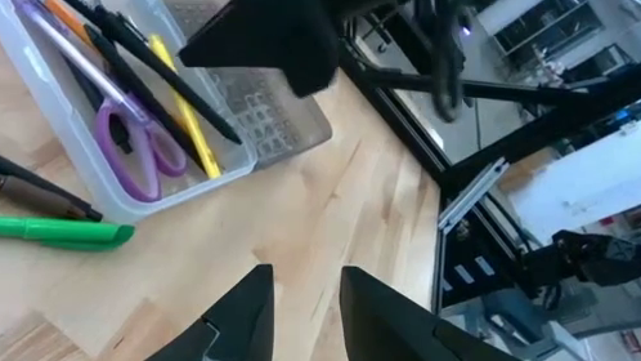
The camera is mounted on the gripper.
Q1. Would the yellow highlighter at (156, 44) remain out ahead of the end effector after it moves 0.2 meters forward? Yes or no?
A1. yes

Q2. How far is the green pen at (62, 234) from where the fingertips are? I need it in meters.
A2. 0.183 meters away.

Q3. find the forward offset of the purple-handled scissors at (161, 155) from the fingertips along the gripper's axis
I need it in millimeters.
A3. The purple-handled scissors at (161, 155): 213 millimeters.

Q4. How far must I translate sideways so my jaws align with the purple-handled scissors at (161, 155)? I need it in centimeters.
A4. Just about 9.3 centimeters left.

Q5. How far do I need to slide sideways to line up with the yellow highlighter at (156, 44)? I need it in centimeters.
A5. 10.5 centimeters left, roughly.

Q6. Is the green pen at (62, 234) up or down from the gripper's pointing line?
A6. It's down in the gripper's frame.

